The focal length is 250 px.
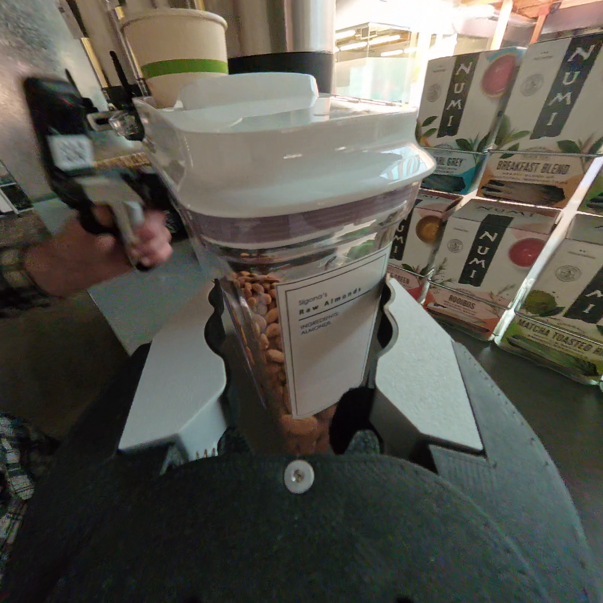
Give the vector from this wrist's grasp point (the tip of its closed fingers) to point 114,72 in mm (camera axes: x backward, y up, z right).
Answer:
(-481, 560, -469)

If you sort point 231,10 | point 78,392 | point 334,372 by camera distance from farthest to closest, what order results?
point 78,392, point 231,10, point 334,372

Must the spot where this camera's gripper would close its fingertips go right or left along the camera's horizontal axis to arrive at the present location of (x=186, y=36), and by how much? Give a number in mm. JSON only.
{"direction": "left", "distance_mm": 80}

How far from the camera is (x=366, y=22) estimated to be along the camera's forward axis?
4780mm

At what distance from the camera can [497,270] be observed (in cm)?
26.5

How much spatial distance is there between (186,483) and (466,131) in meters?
0.394

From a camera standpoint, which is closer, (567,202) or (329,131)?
(329,131)

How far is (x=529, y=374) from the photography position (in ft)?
0.927

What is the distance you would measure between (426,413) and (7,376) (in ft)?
8.501

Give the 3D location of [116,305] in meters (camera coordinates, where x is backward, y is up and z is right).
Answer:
(-0.439, -0.007, -0.321)

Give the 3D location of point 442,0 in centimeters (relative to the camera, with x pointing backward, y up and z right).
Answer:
(-484.5, 577.1, 269.8)

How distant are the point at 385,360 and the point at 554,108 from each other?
33.1 cm

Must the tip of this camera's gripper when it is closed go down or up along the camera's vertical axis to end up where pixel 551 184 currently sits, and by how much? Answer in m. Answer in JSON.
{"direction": "up", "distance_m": 0.107}

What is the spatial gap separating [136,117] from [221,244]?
2.305ft

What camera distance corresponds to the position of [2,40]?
84.2 cm

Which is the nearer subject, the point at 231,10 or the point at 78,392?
the point at 231,10

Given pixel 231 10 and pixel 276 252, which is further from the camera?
pixel 231 10

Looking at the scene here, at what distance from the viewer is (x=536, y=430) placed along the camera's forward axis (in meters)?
0.237

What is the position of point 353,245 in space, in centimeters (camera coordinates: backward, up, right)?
(-10.0, 2.2, 2.1)

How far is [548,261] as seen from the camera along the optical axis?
23.6cm

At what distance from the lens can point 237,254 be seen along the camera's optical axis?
0.089m

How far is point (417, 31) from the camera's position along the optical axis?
4.870 meters

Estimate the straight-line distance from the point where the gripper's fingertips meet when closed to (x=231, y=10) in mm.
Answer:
428

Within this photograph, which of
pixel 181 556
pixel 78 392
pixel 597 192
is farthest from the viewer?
pixel 78 392

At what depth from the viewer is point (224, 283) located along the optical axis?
0.115 m

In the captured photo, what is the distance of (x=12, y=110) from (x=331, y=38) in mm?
1233
